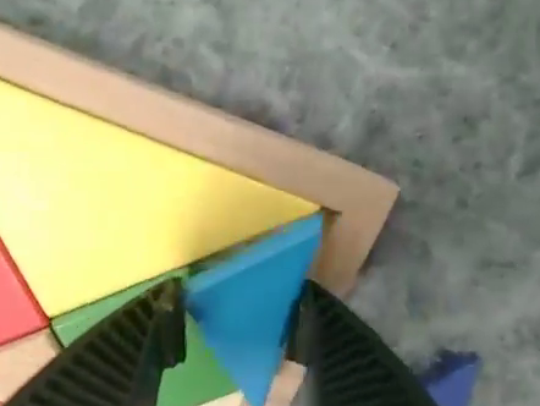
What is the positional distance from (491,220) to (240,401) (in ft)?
0.254

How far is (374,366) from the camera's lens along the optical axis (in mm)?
100

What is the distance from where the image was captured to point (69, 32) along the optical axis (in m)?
0.119

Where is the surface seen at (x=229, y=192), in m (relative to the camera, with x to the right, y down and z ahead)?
(-0.009, -0.002, 0.120)

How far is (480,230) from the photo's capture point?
0.455ft

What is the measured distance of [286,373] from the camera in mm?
138

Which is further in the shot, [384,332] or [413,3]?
[384,332]

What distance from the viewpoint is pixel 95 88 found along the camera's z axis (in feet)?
0.373

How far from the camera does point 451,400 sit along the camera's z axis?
0.477 feet

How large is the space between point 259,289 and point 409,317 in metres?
0.047

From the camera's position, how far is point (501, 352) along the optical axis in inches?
5.88

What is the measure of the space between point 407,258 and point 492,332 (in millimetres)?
31

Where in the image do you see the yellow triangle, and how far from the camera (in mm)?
(91, 198), 118 mm

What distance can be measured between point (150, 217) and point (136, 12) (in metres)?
0.045

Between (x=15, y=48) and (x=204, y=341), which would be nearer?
(x=15, y=48)

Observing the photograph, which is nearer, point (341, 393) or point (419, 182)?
point (341, 393)

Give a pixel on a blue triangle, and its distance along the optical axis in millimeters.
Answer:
(255, 290), 118 millimeters

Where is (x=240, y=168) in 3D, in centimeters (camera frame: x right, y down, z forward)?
(-0.7, -0.8, 12.1)

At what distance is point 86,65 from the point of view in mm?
112
